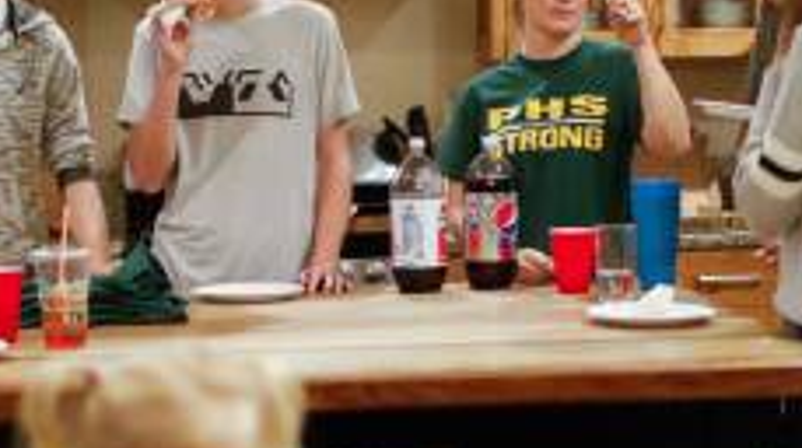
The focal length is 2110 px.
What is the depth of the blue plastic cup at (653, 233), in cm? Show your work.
Opposite edges: (656, 177), (656, 287)
Actual size ≈ 15.1 cm
Size in the image = 287 - 177 = 110 px
Distance = focal length · actual size / size in the image = 2110 · 15.1 / 110 = 289.6 cm
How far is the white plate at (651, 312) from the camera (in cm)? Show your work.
Opposite edges: (586, 313), (715, 313)
Actual size ≈ 16.4 cm
Size in the image = 715 - 586 = 129 px
Distance = focal length · actual size / size in the image = 2110 · 16.4 / 129 = 268.2 cm
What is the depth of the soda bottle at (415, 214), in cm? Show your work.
Opposite edges: (416, 134), (419, 294)
Actual size ≈ 23.0 cm
Size in the image = √((419 - 416)² + (294 - 134)²) = 160 px
Distance = focal length · actual size / size in the image = 2110 · 23.0 / 160 = 303.3 cm
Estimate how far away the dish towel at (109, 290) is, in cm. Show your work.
Opposite edges: (21, 304), (186, 300)
Actual size ≈ 21.5 cm
Size in the image = √((186 - 21)² + (304 - 300)²) = 165 px
Distance = focal length · actual size / size in the image = 2110 · 21.5 / 165 = 274.9 cm
